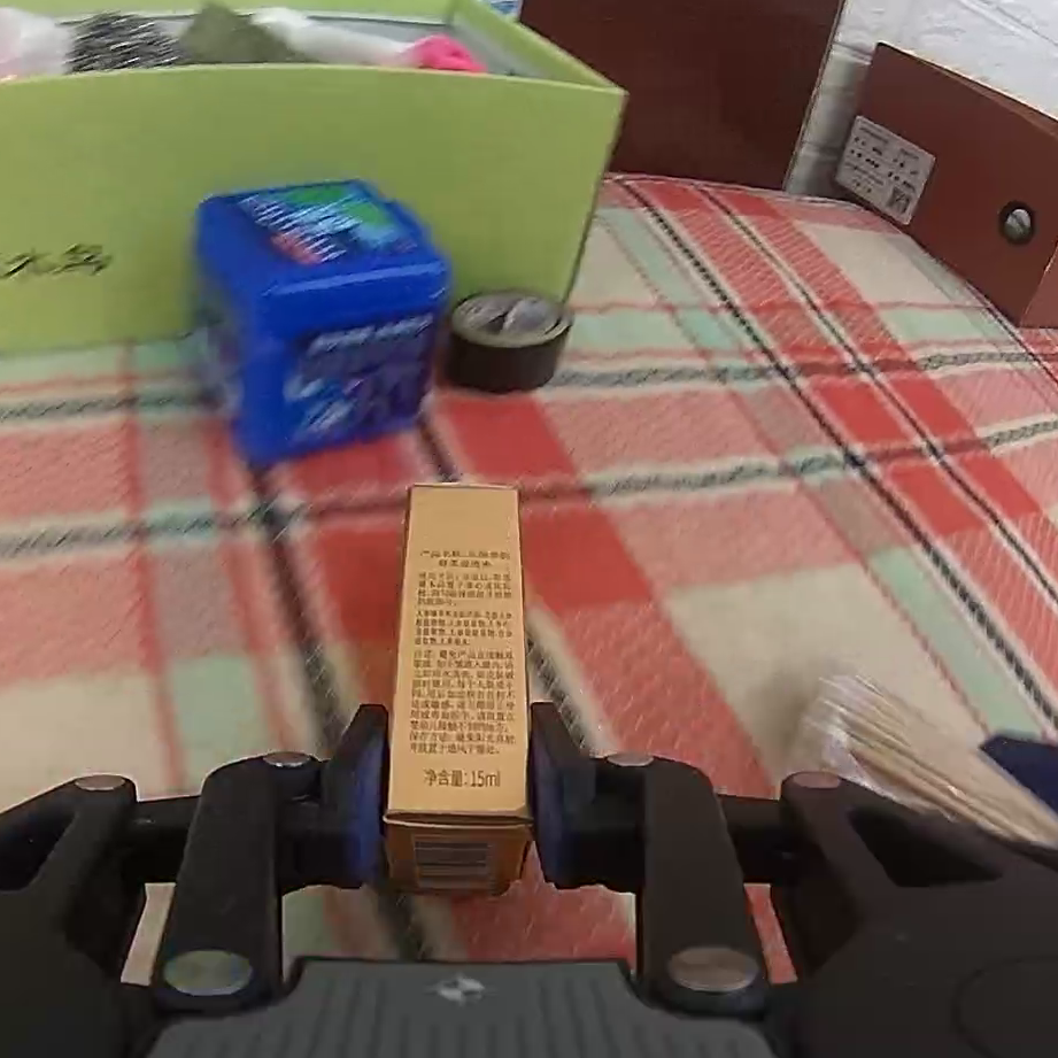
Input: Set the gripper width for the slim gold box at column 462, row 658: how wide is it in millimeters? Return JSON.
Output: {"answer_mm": 21}
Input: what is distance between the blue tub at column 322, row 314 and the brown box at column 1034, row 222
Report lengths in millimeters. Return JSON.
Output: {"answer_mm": 413}
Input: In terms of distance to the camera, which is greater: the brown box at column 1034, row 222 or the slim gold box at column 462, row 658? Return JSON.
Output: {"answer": "brown box"}
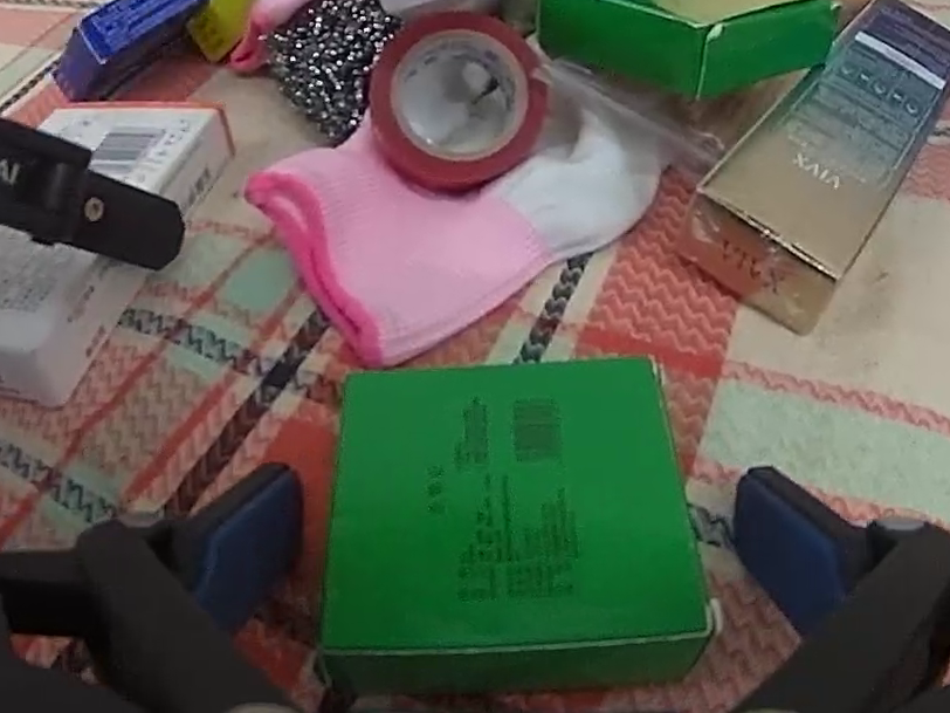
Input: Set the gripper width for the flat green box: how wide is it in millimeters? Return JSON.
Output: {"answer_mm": 56}
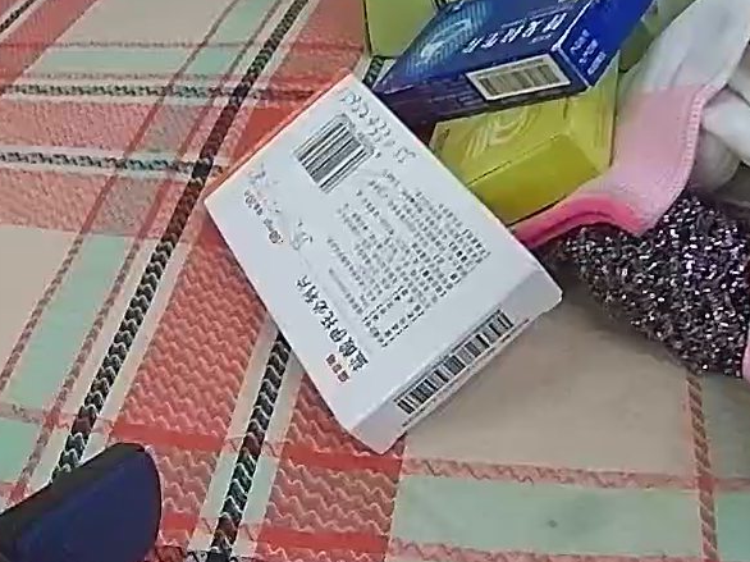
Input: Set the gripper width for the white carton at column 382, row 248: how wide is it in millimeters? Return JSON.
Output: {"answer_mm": 66}
